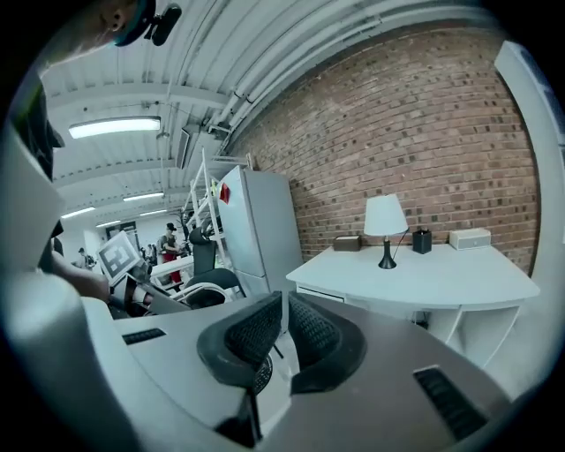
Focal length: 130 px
Question: Camera distance of pixel 250,221?
Answer: around 0.95 meters

Question: Please compare pixel 207,201 and pixel 247,251 and say which is nearer to the camera.
Answer: pixel 247,251

Question: Using depth, how far is pixel 218,199 from pixel 207,201?
Answer: around 0.21 meters

Question: From where this photo was taken, how far away is pixel 287,116?
Answer: around 1.21 meters

